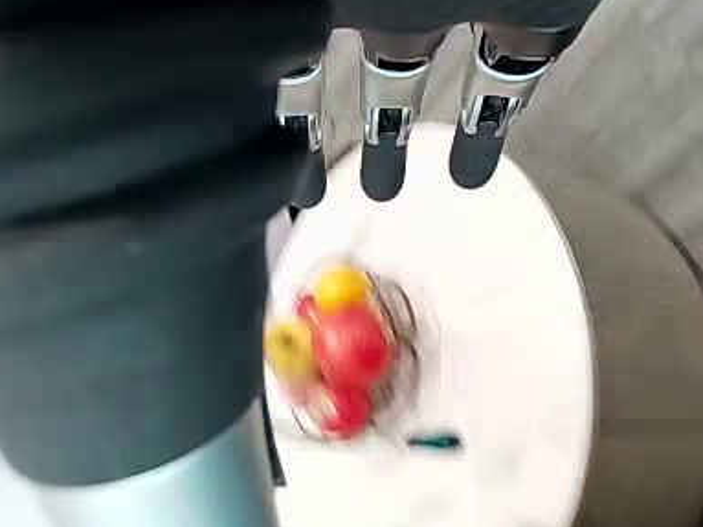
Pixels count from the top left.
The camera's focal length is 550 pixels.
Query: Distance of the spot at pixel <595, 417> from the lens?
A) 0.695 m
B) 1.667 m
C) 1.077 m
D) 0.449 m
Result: D
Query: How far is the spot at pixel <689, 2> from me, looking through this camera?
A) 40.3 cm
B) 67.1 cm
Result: B
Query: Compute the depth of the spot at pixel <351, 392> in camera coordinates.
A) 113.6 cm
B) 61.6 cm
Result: B
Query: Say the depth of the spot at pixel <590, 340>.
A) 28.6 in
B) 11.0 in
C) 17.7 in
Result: C
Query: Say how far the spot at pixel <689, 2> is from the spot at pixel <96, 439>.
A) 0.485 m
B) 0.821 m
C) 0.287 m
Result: B
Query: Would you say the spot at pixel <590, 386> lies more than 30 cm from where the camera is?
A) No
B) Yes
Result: B
